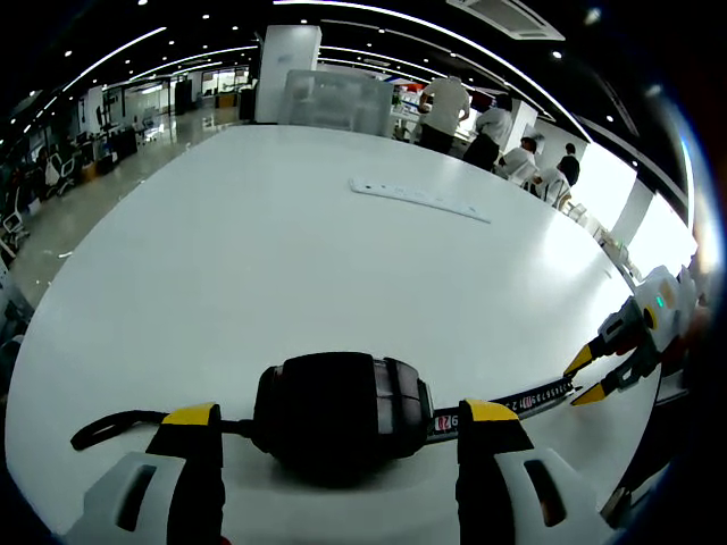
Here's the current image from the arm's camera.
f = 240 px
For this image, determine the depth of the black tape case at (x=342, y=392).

7.3 cm

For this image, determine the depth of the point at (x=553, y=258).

38.9 cm

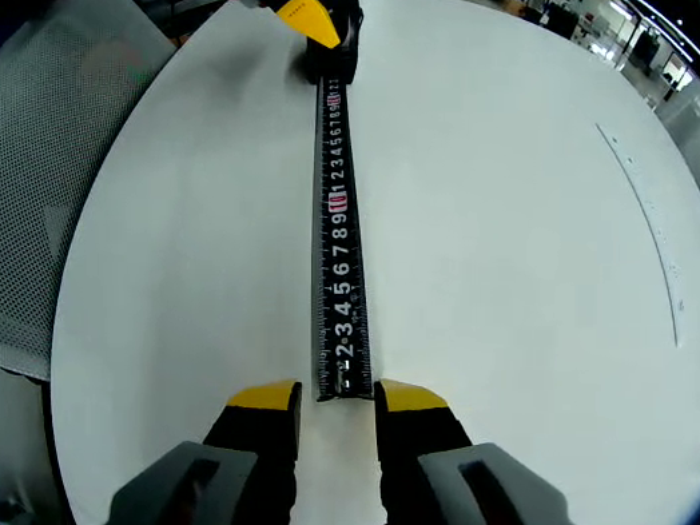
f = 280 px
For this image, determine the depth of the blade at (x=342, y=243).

14.4 cm

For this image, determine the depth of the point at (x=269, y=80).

21.8 cm

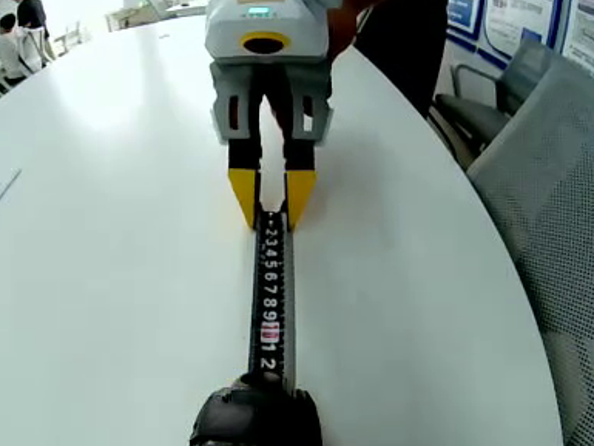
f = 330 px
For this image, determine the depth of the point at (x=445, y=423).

15.0 cm

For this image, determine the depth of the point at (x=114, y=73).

64.2 cm

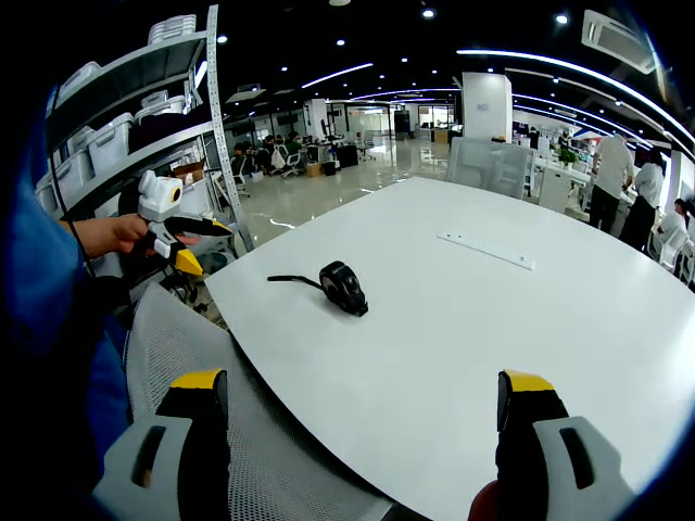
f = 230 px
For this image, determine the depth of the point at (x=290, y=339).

39.8 cm

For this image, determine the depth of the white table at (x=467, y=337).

35.7 cm

